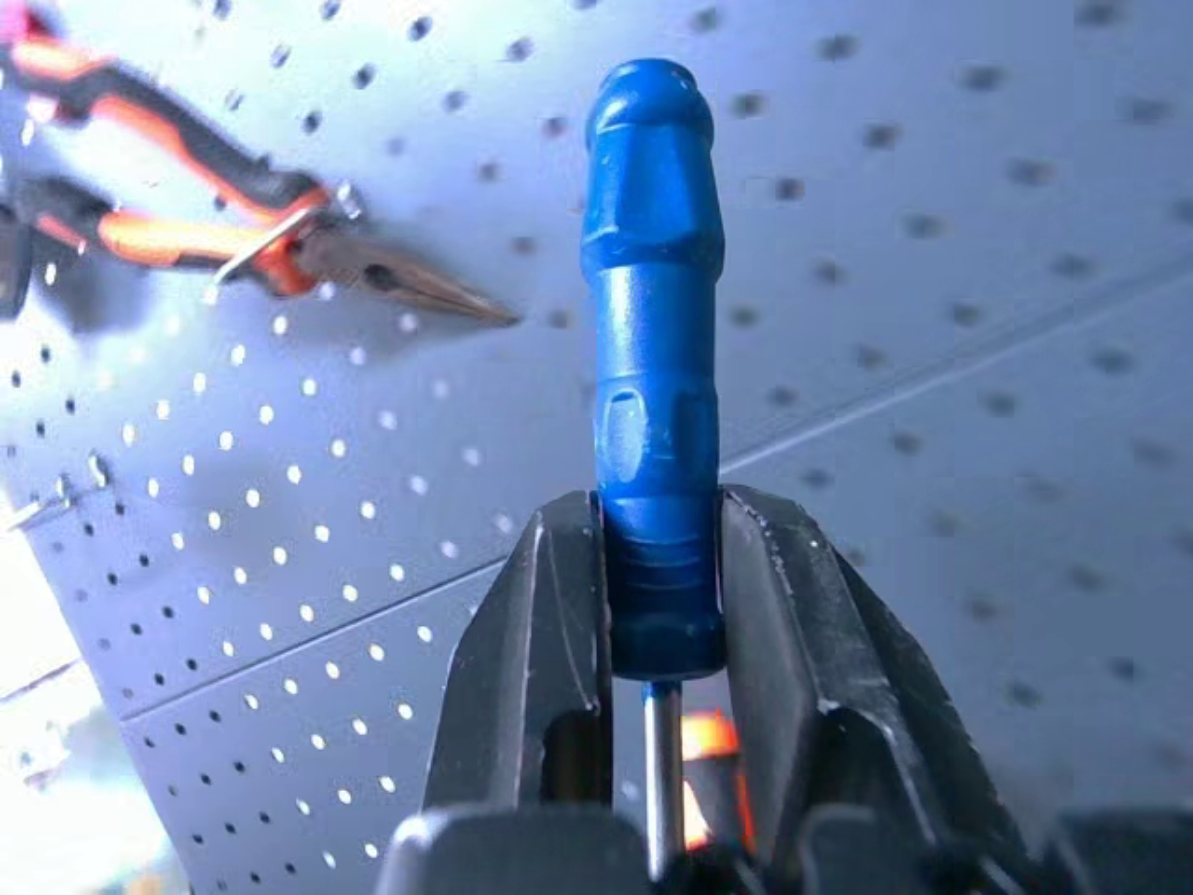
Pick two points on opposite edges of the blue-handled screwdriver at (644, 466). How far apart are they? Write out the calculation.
Actual size ~ 1.6 cm
Edge pixels: (598, 467), (717, 466)
Apparent size = sqrt((717 - 598)**2 + (467 - 466)**2) = 119 px
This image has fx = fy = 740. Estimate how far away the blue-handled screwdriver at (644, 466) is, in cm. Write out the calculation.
Depth = focal length * actual size / apparent size = 740 * 1.6 / 119 = 9.9 cm
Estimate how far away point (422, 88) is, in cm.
22.0
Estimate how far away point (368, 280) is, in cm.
22.9
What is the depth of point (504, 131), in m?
0.212
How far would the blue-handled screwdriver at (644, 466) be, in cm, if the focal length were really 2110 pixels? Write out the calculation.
Depth = focal length * actual size / apparent size = 2110 * 1.6 / 119 = 28.4 cm
